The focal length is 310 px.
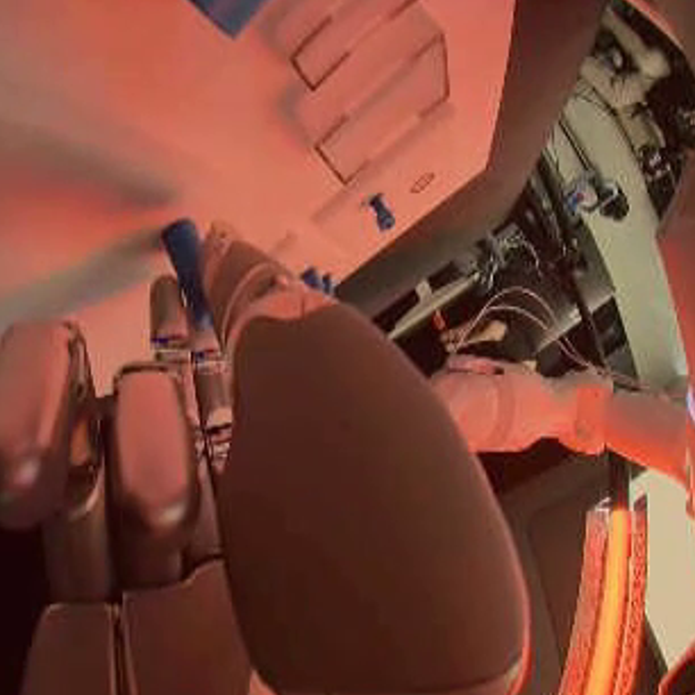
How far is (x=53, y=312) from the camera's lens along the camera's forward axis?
0.109 m

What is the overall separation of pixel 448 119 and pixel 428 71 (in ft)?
0.290

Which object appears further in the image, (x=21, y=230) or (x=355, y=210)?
(x=355, y=210)

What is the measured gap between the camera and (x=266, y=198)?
0.161 m

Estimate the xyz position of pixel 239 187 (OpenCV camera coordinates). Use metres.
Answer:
(-0.052, -0.066, 0.140)

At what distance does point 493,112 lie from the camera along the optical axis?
21.9 cm

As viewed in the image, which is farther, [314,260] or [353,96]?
[314,260]

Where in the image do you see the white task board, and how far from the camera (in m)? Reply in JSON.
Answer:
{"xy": [37, 103], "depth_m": 0.047}

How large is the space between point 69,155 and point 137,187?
0.108 ft

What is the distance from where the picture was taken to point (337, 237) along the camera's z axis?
251mm

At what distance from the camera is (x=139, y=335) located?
189 mm

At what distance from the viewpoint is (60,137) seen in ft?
0.195

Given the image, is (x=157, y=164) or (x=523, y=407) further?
(x=523, y=407)

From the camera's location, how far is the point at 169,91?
0.256ft

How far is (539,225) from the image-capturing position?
2.084 feet

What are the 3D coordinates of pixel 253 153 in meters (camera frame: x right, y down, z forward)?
(-0.041, -0.073, 0.128)

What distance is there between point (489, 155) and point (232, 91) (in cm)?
29.5

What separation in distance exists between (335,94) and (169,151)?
0.221 ft
